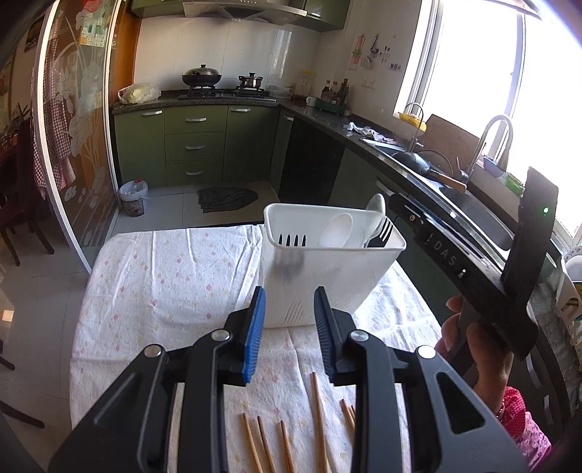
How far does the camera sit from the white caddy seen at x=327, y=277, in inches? ~8.5 in
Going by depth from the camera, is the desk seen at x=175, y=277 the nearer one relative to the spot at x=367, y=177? yes
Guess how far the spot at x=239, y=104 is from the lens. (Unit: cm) ~140.4 cm
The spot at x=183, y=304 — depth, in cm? ~28.4 cm
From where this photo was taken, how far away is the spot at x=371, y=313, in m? ~0.335 m
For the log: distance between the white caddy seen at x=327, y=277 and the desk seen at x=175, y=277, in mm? ~239 mm
